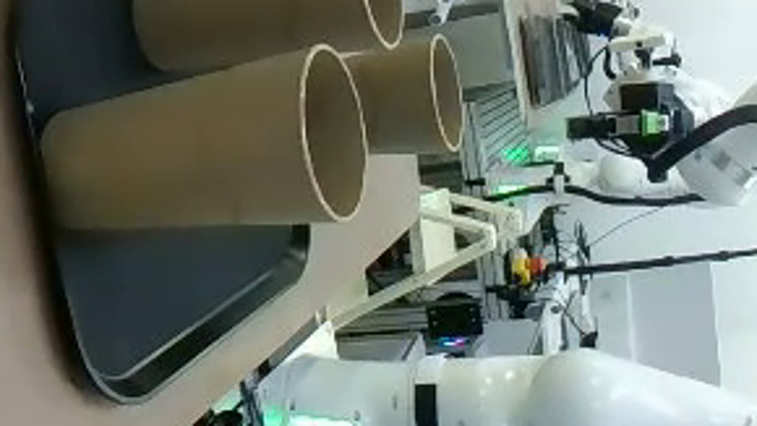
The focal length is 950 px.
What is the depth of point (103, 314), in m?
0.52
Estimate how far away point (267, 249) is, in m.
0.75
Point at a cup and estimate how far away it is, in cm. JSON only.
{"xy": [251, 145], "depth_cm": 41.6}
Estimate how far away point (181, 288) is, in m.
0.61
